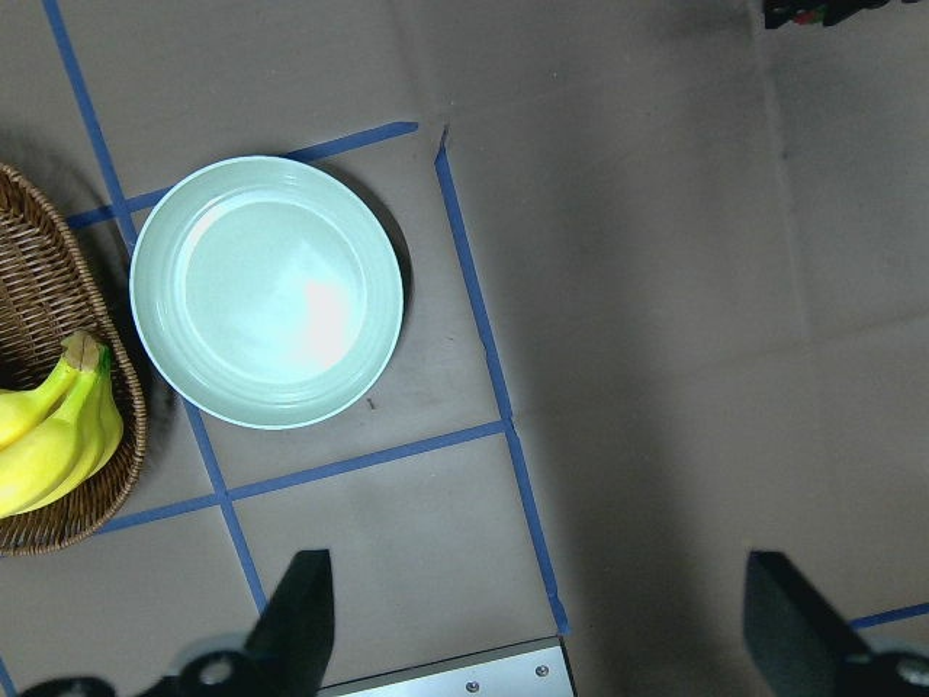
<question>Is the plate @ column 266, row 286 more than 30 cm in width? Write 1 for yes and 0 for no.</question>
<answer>0</answer>
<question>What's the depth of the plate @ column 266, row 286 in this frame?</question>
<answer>0.503 m</answer>
